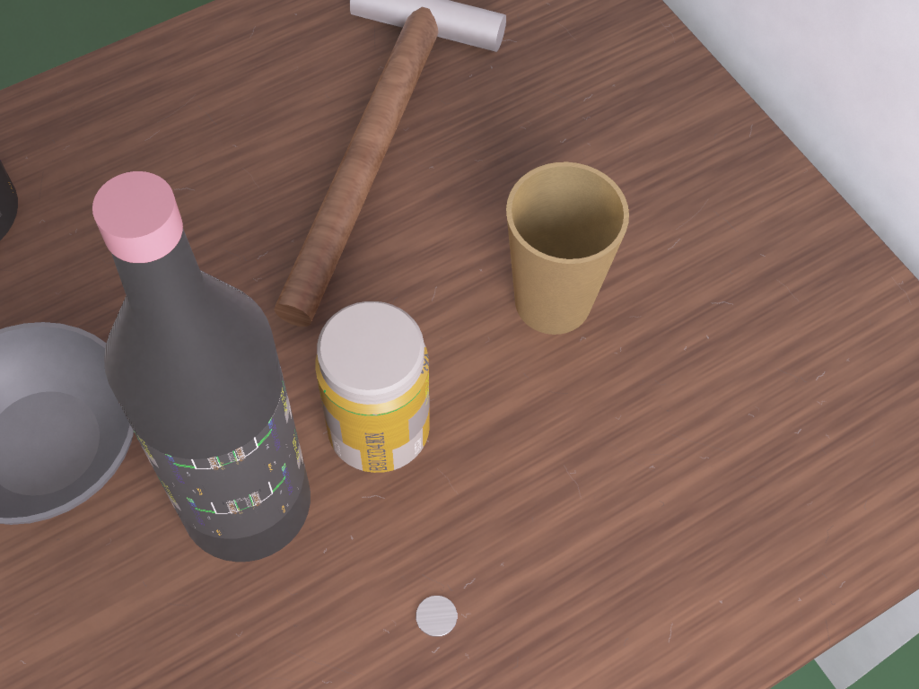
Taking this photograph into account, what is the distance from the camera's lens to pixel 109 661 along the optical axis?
2.201 ft

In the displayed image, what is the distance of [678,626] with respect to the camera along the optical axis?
0.69 meters

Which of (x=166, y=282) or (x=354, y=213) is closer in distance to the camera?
(x=166, y=282)

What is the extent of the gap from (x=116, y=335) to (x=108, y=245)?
79mm

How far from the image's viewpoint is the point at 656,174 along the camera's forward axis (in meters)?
0.83

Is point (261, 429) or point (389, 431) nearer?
point (261, 429)

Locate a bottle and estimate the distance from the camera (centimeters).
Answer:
[199,381], 52.2 centimeters

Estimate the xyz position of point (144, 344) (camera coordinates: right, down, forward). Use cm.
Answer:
(-13.1, 0.0, 50.9)

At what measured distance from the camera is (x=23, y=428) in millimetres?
732

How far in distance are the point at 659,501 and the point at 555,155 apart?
0.26 m

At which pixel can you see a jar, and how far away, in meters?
(374, 386), 0.634 meters

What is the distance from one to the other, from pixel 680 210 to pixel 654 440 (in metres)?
0.17

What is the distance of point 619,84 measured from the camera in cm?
87.0

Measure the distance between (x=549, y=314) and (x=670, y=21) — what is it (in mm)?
287

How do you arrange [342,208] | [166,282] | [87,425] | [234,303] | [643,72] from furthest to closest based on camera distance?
[643,72], [342,208], [87,425], [234,303], [166,282]

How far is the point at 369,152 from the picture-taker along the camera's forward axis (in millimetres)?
808

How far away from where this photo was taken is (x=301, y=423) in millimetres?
741

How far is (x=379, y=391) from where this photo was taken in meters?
0.63

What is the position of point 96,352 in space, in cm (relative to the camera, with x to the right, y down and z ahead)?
(-21.7, 0.5, 72.9)
